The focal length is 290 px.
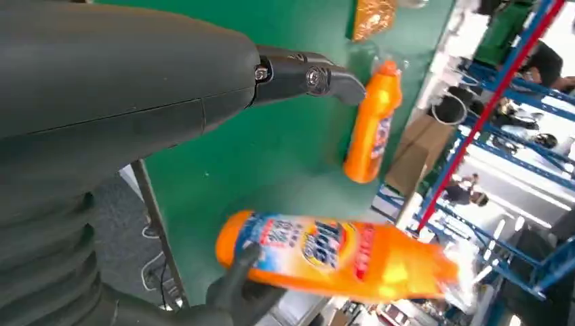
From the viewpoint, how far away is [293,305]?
1427 mm

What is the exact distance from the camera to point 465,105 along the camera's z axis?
87.9cm

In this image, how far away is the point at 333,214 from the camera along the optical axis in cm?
83.5

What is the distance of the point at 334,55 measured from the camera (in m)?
0.434

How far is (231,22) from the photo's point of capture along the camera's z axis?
0.277 m
